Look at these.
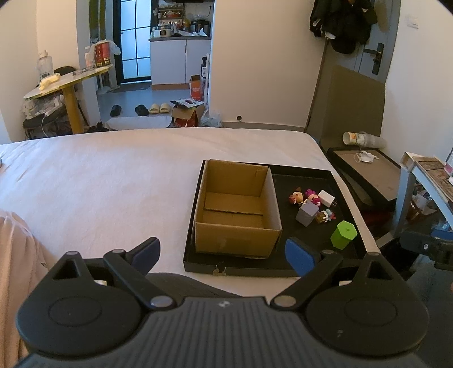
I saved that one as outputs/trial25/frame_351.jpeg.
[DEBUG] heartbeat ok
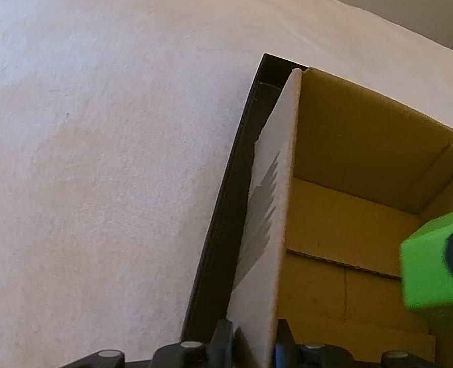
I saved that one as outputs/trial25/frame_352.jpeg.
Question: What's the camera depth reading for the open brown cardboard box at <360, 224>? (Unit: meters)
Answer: Estimated at 0.265 m.

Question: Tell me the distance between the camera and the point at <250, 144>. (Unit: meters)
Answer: Looks like 0.296 m.

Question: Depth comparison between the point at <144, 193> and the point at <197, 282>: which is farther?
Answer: Farther: the point at <144, 193>

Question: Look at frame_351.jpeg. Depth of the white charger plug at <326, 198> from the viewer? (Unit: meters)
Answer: I'd estimate 0.539 m.

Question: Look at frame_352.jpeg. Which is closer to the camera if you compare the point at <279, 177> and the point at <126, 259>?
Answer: The point at <279, 177> is nearer.

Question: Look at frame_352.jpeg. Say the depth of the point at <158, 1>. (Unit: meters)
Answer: About 0.415 m from the camera.

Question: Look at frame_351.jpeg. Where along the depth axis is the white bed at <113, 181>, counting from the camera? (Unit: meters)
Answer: Maybe 0.556 m.

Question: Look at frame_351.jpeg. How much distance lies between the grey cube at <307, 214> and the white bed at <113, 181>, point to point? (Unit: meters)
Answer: I get 0.530 m.

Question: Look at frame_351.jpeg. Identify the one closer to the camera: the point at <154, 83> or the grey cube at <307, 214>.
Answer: The grey cube at <307, 214>, it seems.

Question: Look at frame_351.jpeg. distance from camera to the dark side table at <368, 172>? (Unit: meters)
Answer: Estimated at 0.718 m.

